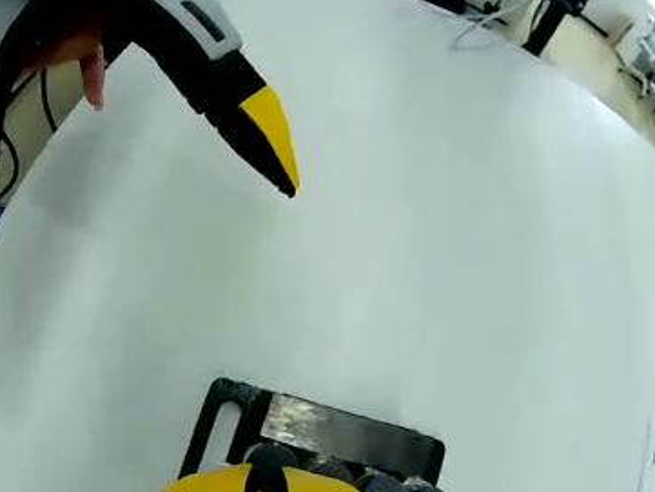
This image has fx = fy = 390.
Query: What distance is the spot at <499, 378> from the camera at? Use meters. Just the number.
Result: 0.227
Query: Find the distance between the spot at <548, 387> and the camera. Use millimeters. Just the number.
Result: 233
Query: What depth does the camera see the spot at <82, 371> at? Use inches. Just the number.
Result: 6.7
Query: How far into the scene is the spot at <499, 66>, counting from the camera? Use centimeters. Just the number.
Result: 40.8
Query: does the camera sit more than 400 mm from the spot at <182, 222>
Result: No.
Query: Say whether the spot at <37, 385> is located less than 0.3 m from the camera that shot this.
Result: Yes.
